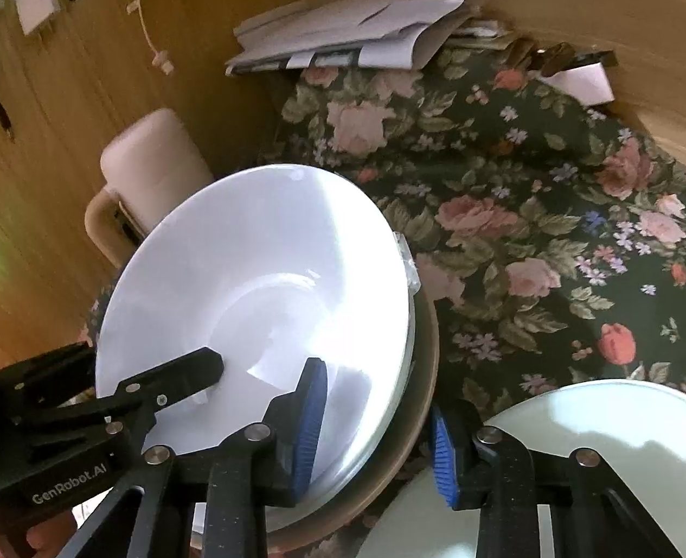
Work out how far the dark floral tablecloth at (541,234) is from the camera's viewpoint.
20.0 centimetres, roughly.
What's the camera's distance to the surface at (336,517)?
I'd estimate 7.9 centimetres.
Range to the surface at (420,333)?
10.7 centimetres.
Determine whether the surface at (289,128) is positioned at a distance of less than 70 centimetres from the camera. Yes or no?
Yes.
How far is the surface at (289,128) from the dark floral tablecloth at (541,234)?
22.8 centimetres or so.
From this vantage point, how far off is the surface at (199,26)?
About 24.3 centimetres.
